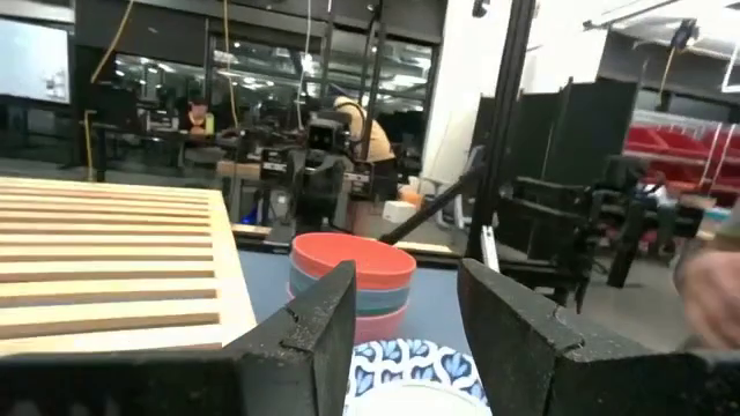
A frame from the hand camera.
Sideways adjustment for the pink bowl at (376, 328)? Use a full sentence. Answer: The lateral shift required before the jaws line up with the pink bowl at (376, 328) is 0.7 centimetres left.
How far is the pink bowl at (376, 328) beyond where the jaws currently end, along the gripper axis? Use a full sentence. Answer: Depth-wise, along the approach, the pink bowl at (376, 328) lies in front of the fingers by 26.2 centimetres.
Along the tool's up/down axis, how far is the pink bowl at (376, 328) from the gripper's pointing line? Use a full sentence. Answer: In the end effector frame, the vertical misalignment between the approach axis and the pink bowl at (376, 328) is 21.8 centimetres down.
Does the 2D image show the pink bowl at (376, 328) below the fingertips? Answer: Yes.
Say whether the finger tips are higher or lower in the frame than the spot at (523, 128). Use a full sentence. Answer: The finger tips are lower in the frame.
